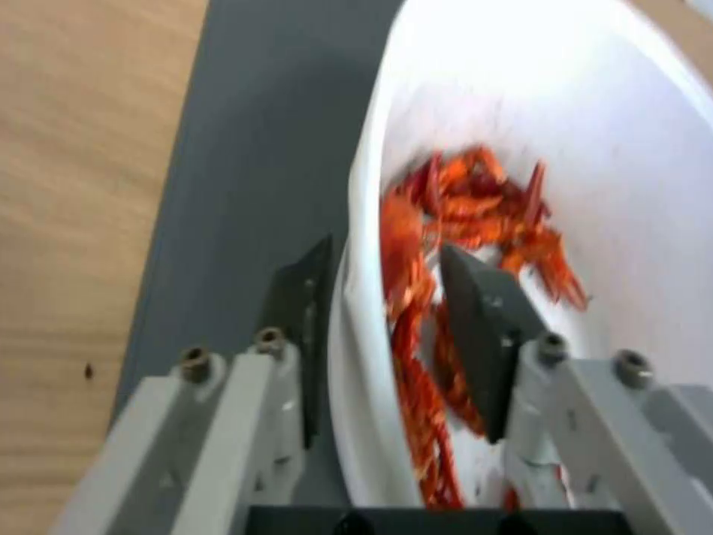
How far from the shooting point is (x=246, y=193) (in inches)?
7.27

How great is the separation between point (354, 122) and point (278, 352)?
0.166 meters

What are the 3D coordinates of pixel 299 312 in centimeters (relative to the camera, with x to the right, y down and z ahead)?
(-1.4, 0.8, 9.2)

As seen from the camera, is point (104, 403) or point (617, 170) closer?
point (104, 403)

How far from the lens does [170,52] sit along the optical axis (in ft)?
0.638

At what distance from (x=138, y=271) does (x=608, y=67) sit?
235mm

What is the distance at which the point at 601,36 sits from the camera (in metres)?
0.177

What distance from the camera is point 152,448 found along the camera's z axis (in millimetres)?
63

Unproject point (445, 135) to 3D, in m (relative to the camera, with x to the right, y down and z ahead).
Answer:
(0.046, -0.051, 0.190)

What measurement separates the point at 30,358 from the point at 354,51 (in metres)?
0.209

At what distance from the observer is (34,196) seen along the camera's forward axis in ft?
0.497

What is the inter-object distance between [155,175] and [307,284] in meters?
0.115

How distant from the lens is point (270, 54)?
0.217 meters

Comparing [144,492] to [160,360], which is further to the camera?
[160,360]

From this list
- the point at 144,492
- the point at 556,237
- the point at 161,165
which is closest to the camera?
the point at 144,492

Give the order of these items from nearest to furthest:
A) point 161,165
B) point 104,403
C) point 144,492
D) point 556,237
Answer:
point 144,492 → point 104,403 → point 161,165 → point 556,237

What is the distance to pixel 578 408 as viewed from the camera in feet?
0.223

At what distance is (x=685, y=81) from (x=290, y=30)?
0.699 feet

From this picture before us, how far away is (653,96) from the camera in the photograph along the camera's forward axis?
0.604 ft

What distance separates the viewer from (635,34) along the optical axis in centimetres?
17.5

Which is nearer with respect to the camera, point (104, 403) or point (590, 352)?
point (104, 403)

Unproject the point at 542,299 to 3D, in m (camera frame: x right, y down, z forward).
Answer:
(0.111, 0.014, 0.218)

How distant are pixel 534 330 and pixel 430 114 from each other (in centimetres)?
11.1
